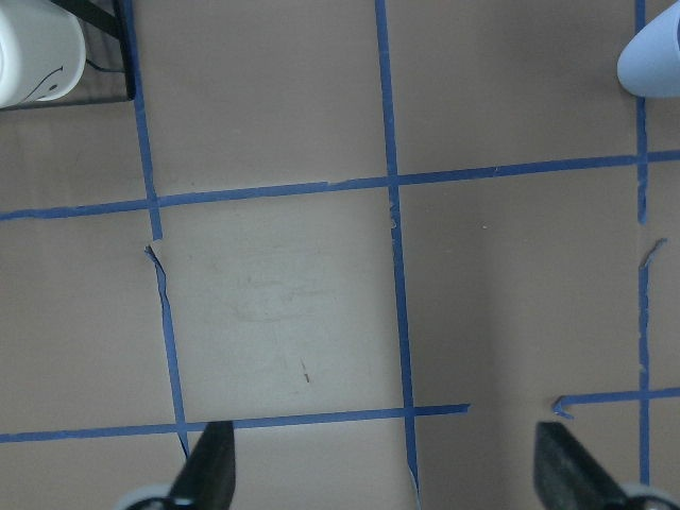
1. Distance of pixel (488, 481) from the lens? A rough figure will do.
52 centimetres
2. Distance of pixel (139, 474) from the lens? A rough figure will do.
53 centimetres
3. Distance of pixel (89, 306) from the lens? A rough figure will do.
51 centimetres
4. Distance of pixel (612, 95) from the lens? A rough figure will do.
47 centimetres
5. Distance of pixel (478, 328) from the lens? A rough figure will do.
50 centimetres
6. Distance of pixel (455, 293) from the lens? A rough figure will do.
50 centimetres
